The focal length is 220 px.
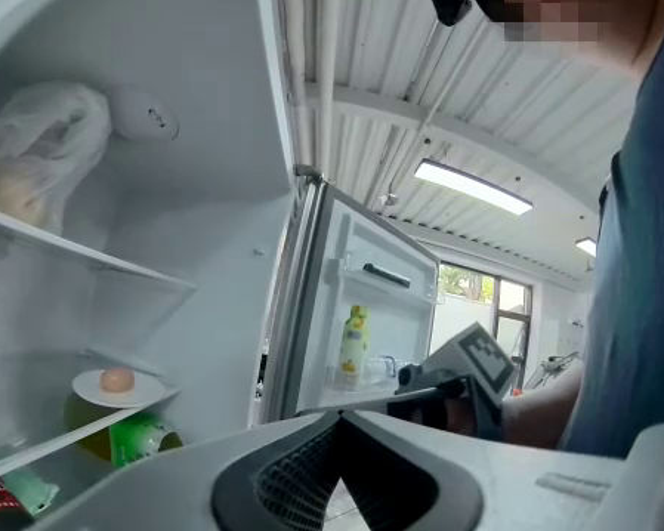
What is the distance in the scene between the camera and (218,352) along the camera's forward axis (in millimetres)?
371

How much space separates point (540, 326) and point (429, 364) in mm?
4704

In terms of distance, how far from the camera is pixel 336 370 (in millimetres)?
368

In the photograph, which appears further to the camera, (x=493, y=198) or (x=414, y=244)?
(x=493, y=198)

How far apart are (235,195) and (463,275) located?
3.838 m

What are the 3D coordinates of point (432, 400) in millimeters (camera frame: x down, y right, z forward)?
(91, 69, 126)

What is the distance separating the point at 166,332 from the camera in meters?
0.370

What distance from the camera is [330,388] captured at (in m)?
0.370

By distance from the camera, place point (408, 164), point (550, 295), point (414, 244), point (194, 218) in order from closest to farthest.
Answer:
point (194, 218)
point (414, 244)
point (408, 164)
point (550, 295)

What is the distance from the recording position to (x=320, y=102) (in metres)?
1.435

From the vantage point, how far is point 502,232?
297.3cm

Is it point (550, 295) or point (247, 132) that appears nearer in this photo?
point (247, 132)

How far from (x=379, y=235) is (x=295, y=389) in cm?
39.1

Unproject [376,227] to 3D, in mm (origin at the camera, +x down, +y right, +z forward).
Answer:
(-94, 106, 535)

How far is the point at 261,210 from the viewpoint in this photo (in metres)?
0.444

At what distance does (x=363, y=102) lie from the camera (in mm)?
1516

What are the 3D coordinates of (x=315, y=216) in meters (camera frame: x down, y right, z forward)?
(-0.097, -0.032, 0.447)

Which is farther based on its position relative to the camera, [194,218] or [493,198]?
[493,198]

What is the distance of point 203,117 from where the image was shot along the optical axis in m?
0.268

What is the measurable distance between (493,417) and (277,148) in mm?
413

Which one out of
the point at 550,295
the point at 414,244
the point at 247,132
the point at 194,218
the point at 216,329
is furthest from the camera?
the point at 550,295

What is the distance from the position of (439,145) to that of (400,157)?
0.438m

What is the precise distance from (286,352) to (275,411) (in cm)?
11.4
